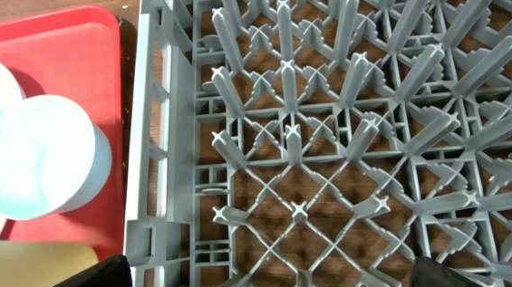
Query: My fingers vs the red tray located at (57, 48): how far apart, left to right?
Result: Left 10.3 in
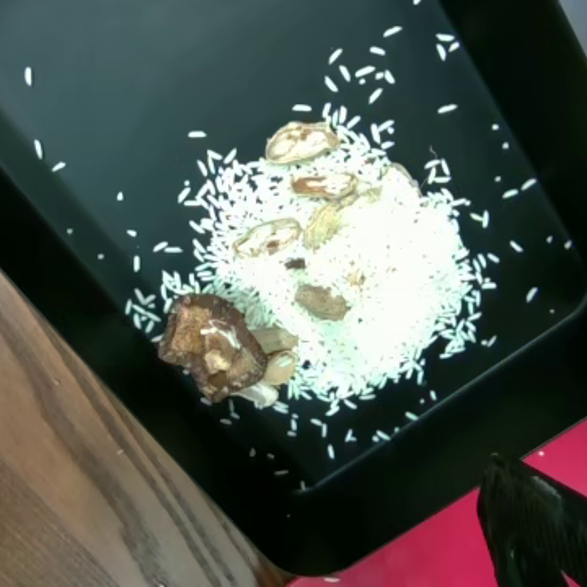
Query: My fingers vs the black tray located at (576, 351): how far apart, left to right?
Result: Right 5.7 in
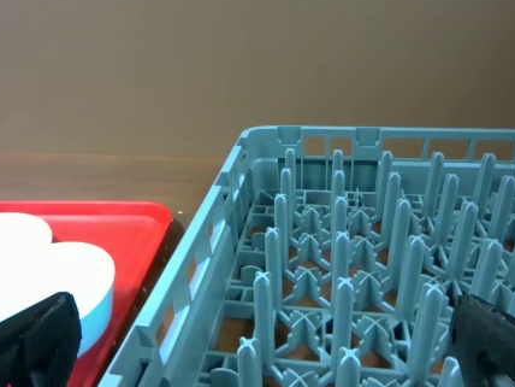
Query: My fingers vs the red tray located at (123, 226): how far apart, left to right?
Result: Left 6.9 in
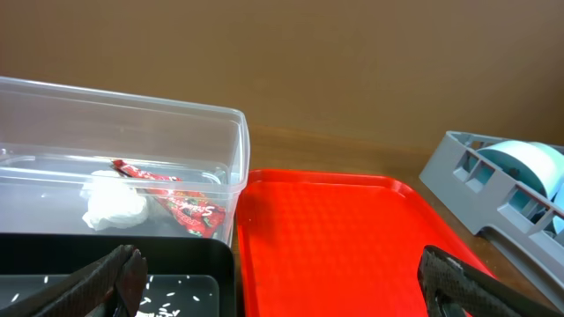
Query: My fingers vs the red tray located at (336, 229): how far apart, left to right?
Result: Right 2.8 in
